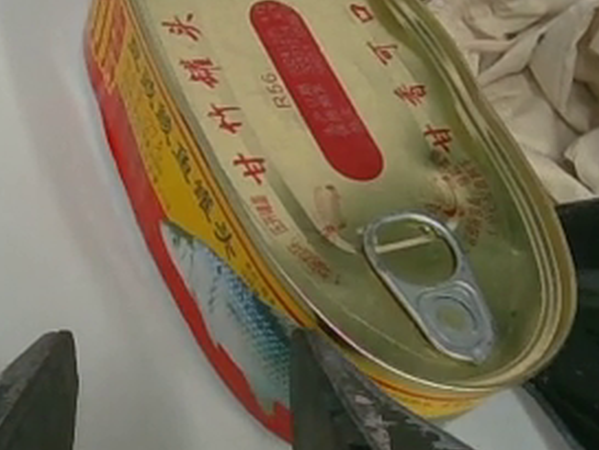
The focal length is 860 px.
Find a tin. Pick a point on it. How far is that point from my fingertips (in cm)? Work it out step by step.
Where the fingertips would meet: pixel (180, 348), depth ≈ 14.9 cm
Tin: pixel (323, 174), depth ≈ 16.7 cm
Forward = object depth - fingertip depth = 16.7 - 14.9 = 1.8 cm
Right of the fingertips ≈ 2.8 cm
Down from the fingertips ≈ -3.1 cm
Distance = √(forward² + right² + down²) = √(1.8² + 2.8² + (-3.1)²) = 4.5 cm
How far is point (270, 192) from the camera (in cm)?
16.1
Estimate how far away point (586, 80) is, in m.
0.677
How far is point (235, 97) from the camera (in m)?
0.172
